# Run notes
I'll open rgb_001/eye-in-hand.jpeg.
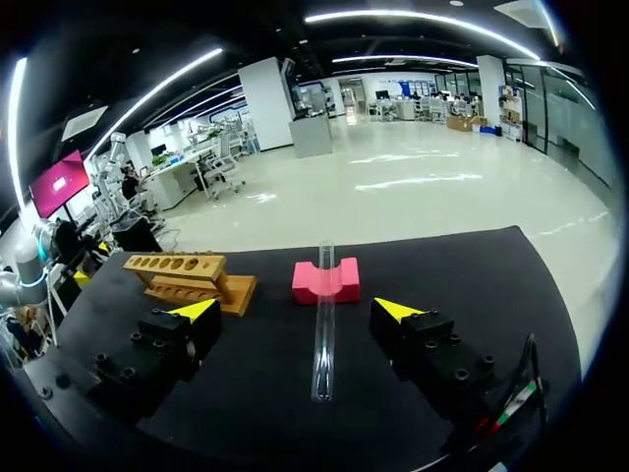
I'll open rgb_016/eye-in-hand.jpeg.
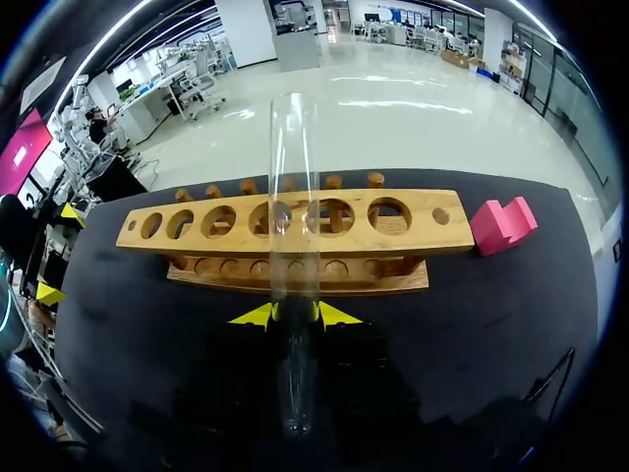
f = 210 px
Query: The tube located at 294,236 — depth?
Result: 0.08 m
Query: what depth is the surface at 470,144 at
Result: 1.39 m
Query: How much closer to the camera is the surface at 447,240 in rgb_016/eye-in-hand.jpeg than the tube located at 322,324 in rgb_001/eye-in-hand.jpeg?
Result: 0.14 m
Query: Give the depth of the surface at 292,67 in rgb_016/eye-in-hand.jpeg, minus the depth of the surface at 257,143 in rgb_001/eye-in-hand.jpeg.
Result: -2.26 m
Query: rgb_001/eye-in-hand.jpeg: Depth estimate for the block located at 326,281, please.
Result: 0.26 m
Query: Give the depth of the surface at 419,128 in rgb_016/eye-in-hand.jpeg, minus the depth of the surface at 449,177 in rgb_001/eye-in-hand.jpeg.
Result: -0.58 m
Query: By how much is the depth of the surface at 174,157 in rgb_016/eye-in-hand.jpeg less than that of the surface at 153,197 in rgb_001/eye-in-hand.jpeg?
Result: 1.26 m
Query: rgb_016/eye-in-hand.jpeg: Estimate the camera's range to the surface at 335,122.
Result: 1.70 m
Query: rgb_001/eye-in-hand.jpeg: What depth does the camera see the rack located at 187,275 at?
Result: 0.22 m
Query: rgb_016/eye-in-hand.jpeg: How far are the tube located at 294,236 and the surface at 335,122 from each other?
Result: 1.91 m
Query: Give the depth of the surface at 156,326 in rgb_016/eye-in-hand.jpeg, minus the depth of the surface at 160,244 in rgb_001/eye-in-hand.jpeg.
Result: -2.07 m
